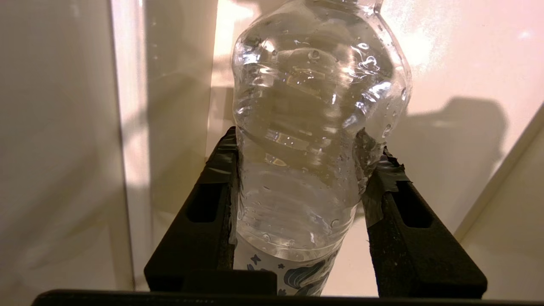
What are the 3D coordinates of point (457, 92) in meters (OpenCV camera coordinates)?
(0.101, -0.034, 0.151)

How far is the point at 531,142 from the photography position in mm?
155

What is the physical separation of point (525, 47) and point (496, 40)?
0.58 inches

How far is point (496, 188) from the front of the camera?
170mm

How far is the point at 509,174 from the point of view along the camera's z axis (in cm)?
16.5

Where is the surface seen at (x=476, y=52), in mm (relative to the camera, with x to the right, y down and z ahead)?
(104, -52, 140)

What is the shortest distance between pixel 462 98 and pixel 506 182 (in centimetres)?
6.2

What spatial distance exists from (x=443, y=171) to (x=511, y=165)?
0.036 metres

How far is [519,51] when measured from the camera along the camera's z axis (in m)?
0.138

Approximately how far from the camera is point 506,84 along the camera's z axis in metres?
0.146

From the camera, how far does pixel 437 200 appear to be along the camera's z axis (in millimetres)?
187

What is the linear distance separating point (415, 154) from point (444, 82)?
46 millimetres

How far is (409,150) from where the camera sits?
0.171m

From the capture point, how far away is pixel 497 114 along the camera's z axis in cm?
15.5
